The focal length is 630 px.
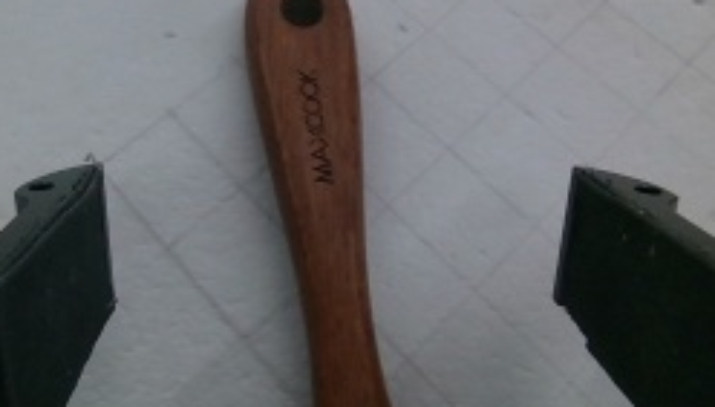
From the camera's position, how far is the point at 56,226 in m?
0.073

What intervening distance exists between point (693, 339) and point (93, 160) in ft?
0.360

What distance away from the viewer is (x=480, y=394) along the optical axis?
0.402 ft

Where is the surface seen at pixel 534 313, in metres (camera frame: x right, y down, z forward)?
(0.034, 0.021, 0.130)

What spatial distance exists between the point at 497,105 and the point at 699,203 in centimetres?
4.7

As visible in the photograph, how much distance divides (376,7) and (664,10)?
0.071m

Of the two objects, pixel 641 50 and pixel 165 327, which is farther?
pixel 641 50

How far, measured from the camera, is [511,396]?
123 mm

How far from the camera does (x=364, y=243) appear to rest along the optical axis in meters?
0.121

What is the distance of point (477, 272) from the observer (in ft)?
0.430

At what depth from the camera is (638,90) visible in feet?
0.500

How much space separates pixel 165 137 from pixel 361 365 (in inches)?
2.49

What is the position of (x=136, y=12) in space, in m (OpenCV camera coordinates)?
(-0.053, -0.046, 0.142)

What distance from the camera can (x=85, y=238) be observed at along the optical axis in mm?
82

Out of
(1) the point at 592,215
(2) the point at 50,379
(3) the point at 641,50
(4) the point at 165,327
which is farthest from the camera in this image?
(3) the point at 641,50

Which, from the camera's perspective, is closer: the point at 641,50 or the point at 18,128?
the point at 18,128

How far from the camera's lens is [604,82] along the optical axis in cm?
15.2

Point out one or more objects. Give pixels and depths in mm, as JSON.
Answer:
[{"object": "wooden spoon", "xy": [318, 206], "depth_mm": 119}]
